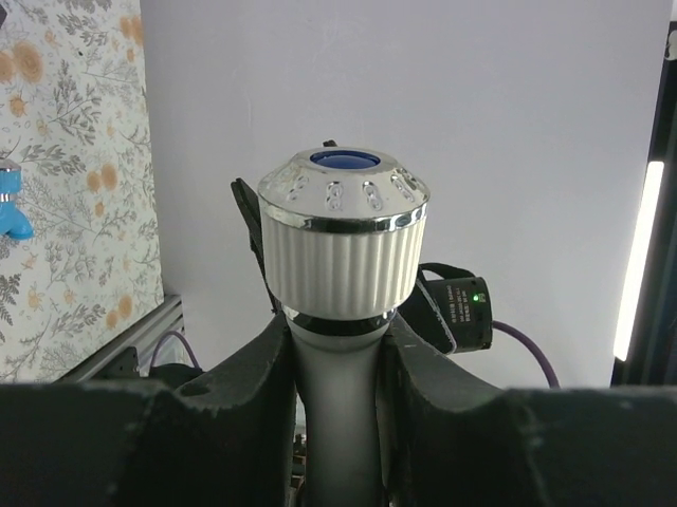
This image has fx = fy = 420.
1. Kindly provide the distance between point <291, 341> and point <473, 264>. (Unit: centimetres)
77.5cm
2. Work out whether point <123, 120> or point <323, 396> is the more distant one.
Point <123, 120>
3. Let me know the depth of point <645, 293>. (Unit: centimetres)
221.5cm
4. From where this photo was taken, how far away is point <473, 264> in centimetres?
84.1cm
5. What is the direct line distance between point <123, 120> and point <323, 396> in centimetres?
67.1cm
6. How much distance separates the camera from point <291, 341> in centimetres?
11.7cm
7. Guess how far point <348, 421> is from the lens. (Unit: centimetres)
10.9cm
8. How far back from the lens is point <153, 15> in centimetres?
72.2cm
